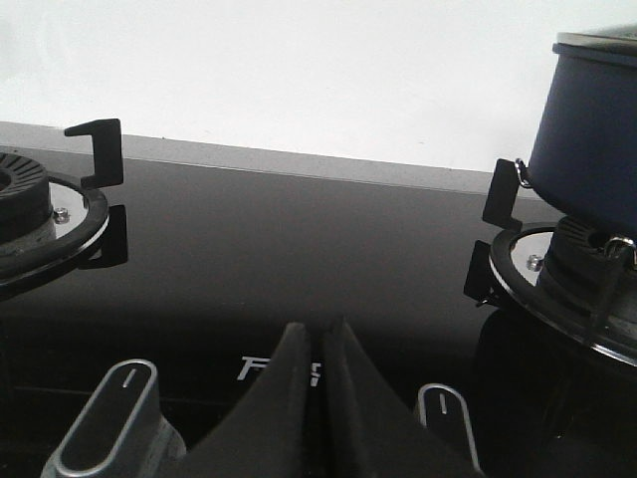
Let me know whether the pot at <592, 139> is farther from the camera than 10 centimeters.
yes
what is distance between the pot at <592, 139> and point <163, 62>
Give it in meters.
around 0.424 meters
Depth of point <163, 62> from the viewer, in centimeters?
around 52.1 centimeters
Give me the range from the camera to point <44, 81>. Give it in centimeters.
around 53.0 centimeters
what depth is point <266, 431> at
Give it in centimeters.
around 6.4 centimeters
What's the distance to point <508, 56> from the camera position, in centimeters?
around 51.4 centimeters
